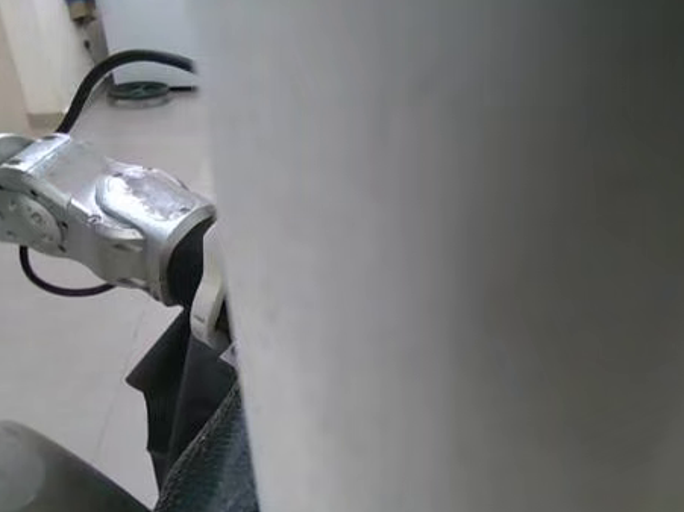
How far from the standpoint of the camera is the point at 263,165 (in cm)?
5.3

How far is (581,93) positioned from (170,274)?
0.857 feet

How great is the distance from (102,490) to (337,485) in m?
0.402

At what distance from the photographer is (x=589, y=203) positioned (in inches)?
1.70

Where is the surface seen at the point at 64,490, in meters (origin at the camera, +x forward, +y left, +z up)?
(0.381, 0.170, -0.144)

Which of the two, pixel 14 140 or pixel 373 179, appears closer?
pixel 373 179

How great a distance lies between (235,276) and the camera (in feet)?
0.204

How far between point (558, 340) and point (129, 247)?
10.34 inches

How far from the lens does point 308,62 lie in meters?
0.047

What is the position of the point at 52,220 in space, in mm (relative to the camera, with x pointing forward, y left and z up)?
(299, 137, 17)

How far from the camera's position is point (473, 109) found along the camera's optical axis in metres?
0.043

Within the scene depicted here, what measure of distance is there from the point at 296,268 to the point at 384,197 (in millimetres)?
11

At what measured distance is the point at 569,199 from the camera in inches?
1.71

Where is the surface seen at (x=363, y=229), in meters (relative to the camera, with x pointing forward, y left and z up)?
(0.050, -0.002, 0.002)

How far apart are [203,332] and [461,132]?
0.242 metres

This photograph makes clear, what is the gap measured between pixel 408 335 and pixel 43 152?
0.998ft

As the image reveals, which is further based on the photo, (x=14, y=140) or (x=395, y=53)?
(x=14, y=140)

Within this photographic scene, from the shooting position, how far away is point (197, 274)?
28.1 centimetres

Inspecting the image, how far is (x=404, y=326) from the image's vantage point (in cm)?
5.1

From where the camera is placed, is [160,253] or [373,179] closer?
[373,179]

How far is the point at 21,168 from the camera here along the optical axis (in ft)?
0.985
